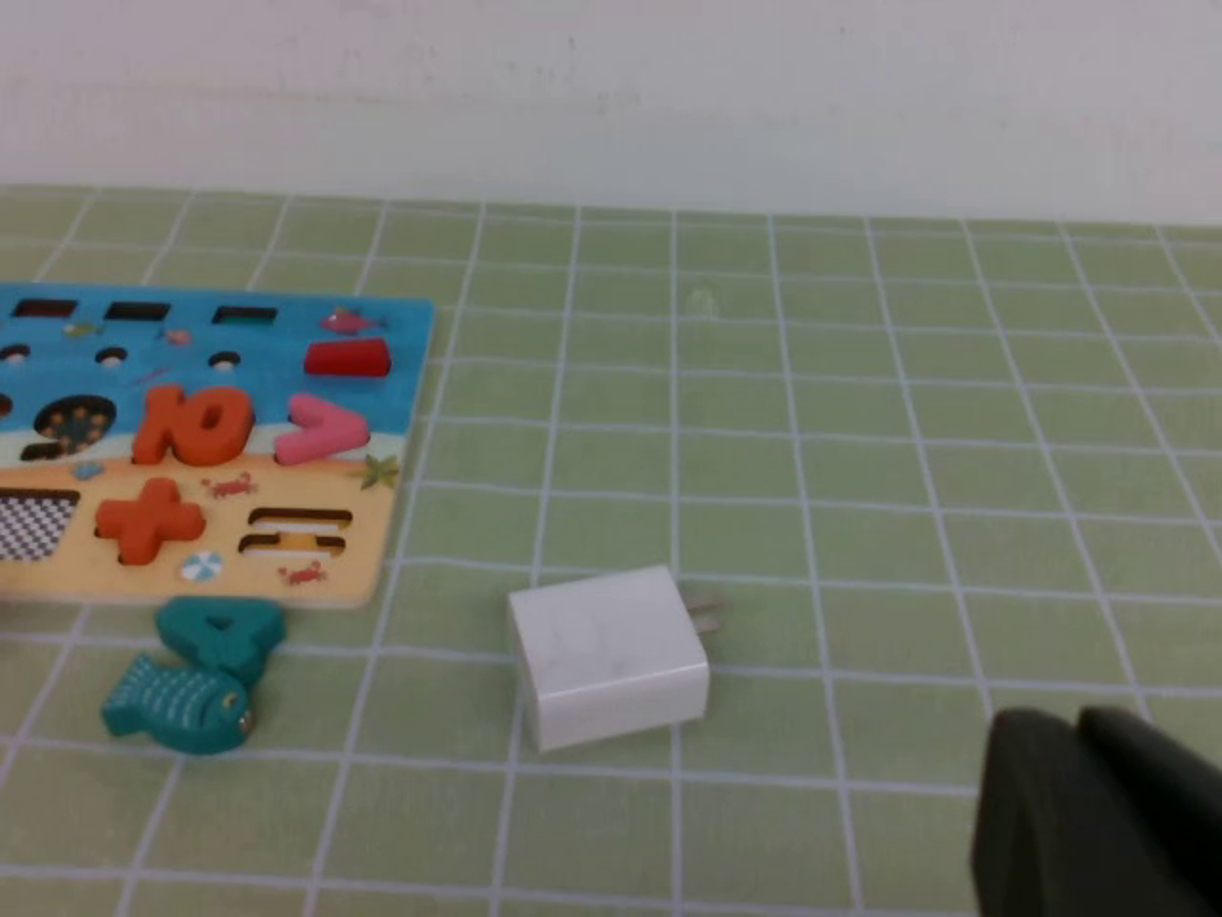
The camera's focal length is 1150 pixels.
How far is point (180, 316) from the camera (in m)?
0.486
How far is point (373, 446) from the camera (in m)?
0.431
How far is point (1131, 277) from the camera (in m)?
0.538
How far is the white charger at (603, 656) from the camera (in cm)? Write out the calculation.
Physical size ≈ 5.6 cm
Edge pixels: (521, 673), (699, 637)
Size in the image = √((699 - 521)² + (673 - 637)²) = 182 px
Depth = focal length × physical size / size in the image = 1150 × 5.6 / 182 = 35.4 cm
